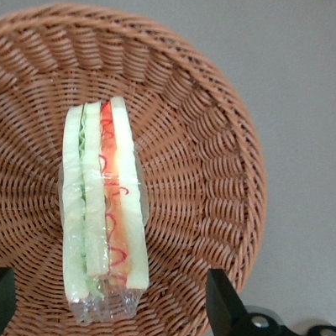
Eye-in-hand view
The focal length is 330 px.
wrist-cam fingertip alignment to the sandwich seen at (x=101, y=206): 0.9 centimeters left, then 2.4 centimeters up
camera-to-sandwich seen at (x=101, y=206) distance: 19.5 centimeters
